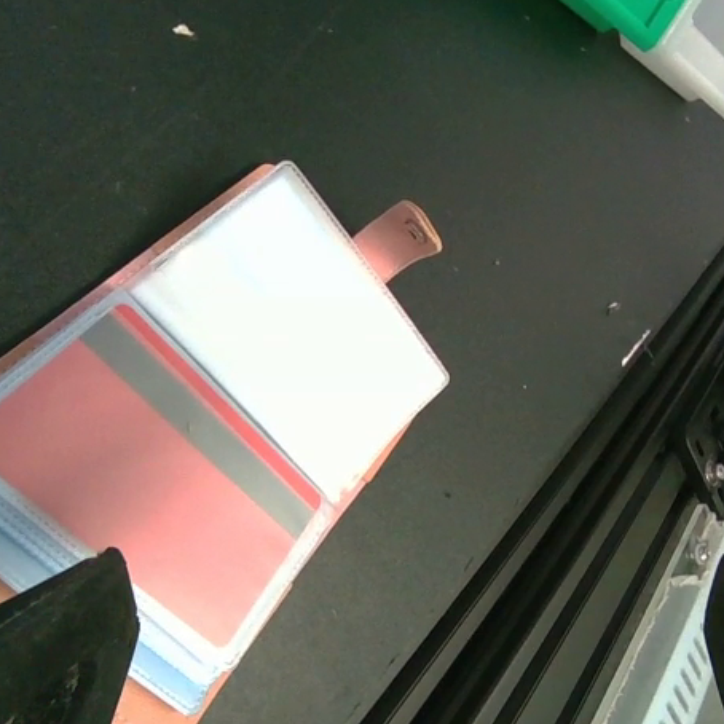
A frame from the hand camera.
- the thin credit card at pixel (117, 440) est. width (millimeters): 53
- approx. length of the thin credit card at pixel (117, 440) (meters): 0.085
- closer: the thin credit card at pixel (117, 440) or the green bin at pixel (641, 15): thin credit card
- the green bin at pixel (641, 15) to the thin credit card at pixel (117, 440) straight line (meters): 0.384
